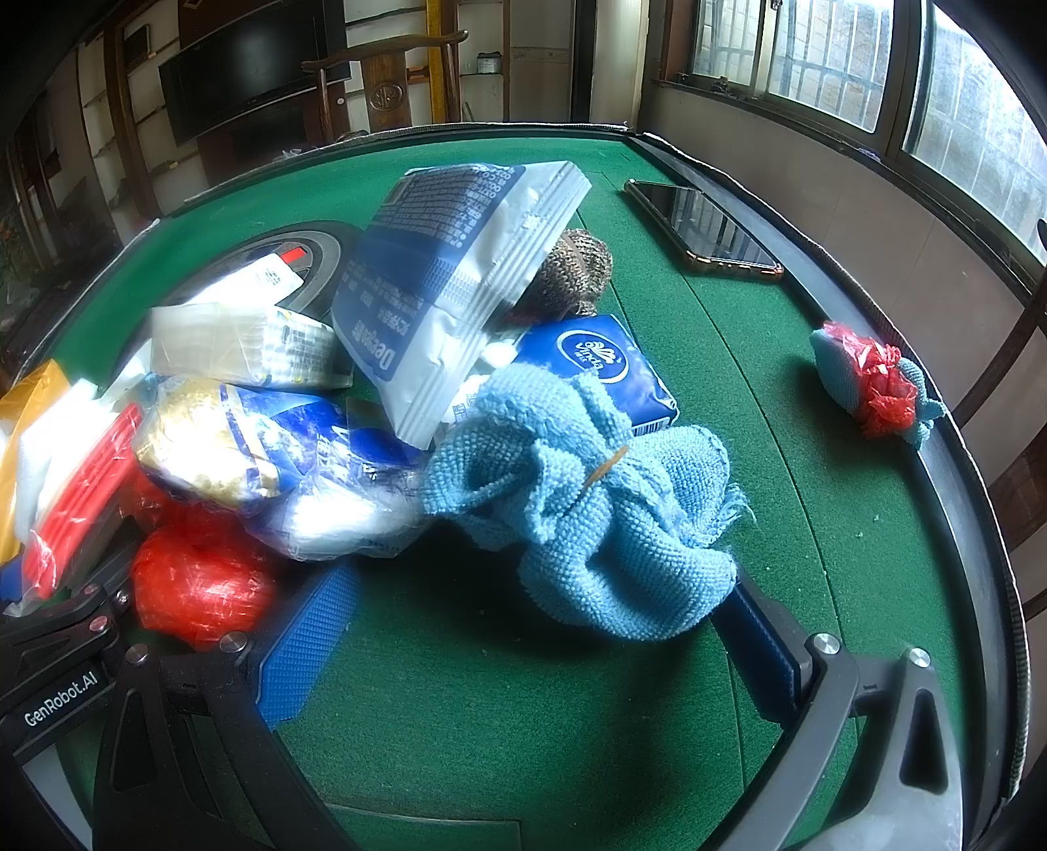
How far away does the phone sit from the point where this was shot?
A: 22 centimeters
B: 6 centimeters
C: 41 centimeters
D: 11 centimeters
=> A
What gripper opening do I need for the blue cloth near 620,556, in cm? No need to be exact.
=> 4 centimeters
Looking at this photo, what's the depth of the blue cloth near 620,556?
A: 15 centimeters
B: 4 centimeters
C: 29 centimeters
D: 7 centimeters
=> D
